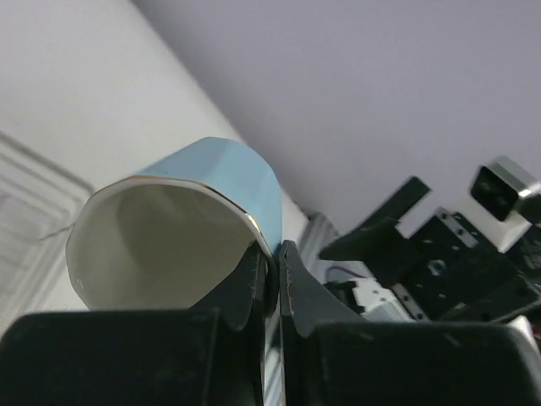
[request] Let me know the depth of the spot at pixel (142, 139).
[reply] approximately 63.5 centimeters
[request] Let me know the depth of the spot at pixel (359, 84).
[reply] approximately 72.1 centimeters
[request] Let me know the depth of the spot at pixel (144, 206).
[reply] approximately 17.0 centimeters
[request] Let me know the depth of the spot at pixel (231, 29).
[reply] approximately 73.9 centimeters
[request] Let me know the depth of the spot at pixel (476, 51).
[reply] approximately 62.1 centimeters
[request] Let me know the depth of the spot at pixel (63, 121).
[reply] approximately 53.4 centimeters
